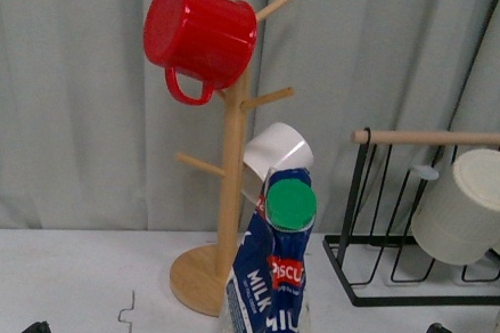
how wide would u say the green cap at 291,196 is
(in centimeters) 2.8 cm.
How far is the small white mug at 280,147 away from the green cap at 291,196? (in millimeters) 218 mm.
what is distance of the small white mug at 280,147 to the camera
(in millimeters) 461 mm.
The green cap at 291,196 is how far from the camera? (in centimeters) 25.6 cm.
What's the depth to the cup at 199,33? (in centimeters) 34.3 cm.
